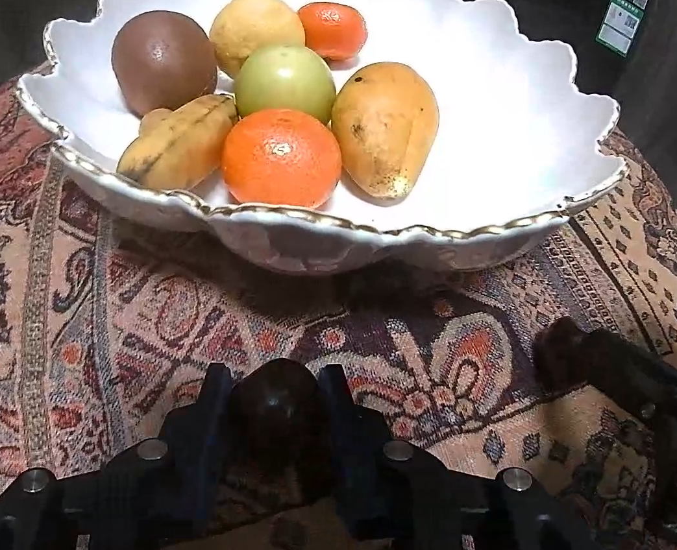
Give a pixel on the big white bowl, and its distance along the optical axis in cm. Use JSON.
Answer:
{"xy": [526, 107], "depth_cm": 19.9}

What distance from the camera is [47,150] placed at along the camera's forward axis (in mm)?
174

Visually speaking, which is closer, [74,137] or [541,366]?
[74,137]

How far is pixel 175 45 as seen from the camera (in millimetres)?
153

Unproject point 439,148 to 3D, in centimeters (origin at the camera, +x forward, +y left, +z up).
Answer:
(20.2, -5.6, 6.6)

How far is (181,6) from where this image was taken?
204 mm

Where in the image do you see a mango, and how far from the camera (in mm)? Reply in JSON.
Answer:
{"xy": [387, 130], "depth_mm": 154}

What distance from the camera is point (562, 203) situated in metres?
0.113

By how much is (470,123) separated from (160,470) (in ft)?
0.747

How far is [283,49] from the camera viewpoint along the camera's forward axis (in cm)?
15.7

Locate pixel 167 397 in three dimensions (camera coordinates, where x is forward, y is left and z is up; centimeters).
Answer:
(11.7, 5.5, -4.1)

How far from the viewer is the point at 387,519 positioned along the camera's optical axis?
6.6cm

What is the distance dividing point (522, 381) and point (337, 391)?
0.271 feet

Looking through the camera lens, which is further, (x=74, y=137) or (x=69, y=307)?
(x=69, y=307)

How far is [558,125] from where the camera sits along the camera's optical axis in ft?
0.572

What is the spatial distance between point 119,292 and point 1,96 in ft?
0.800

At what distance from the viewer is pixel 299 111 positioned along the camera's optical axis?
6.31 inches

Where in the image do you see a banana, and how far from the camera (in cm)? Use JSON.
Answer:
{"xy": [182, 146], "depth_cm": 12.1}

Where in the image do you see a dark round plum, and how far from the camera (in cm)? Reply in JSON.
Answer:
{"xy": [278, 408], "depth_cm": 10.2}

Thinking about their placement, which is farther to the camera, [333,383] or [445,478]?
[333,383]
